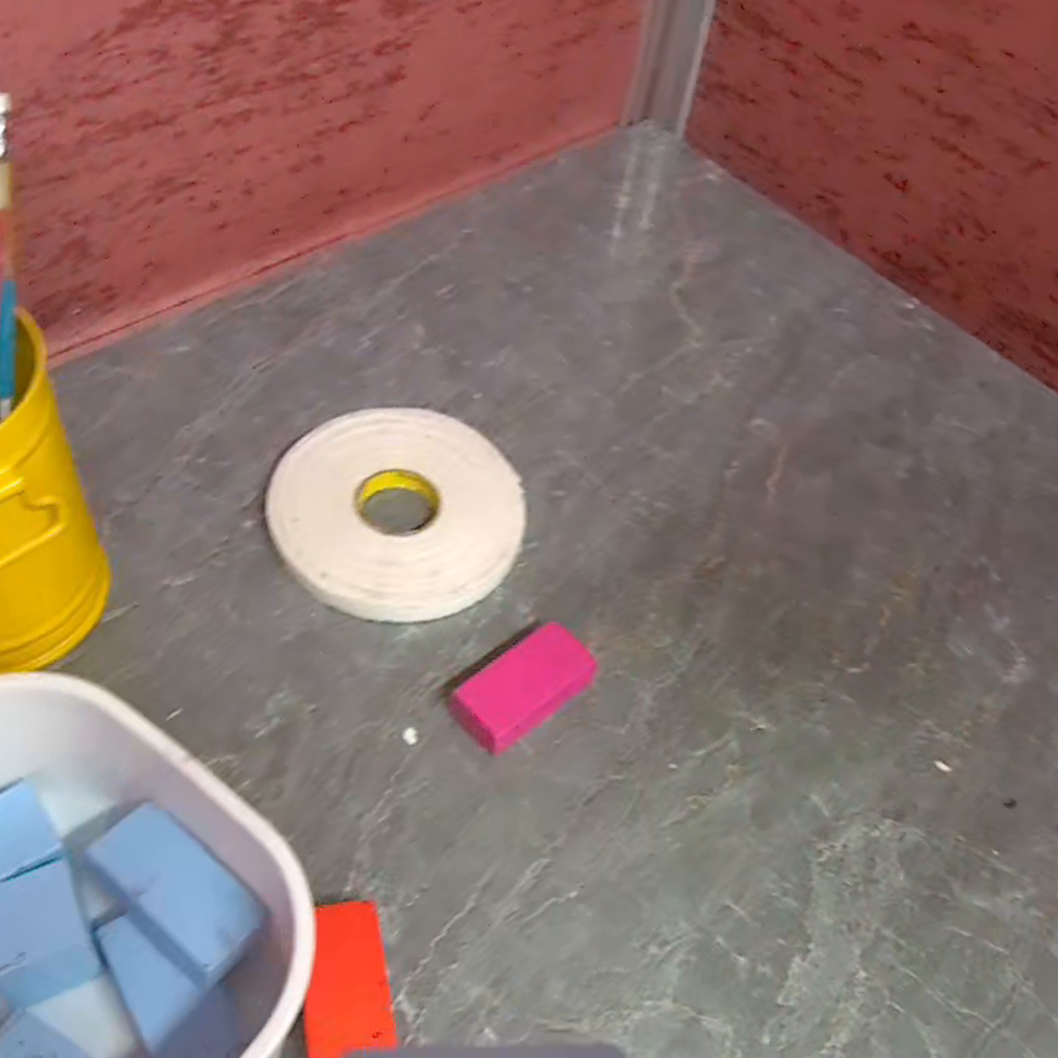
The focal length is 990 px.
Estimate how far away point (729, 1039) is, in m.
0.358
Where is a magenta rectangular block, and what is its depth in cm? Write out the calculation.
Pixel: (540, 673)
Edges: (466, 729), (582, 643)
Size in pixels = √((582 - 466)² + (729 - 643)²) = 144 px
Physical size ≈ 6.4 cm
Distance from the camera = focal length × physical size / size in pixels = 990 × 6.4 / 144 = 44.0 cm
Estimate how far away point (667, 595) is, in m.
0.474
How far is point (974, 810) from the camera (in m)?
0.423
